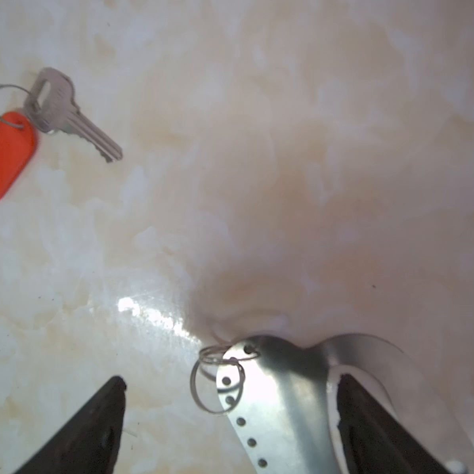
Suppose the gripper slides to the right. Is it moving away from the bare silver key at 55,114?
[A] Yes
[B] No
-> [A] Yes
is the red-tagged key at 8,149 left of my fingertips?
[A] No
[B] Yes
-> [B] Yes
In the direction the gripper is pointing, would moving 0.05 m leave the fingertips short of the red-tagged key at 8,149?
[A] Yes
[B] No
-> [A] Yes
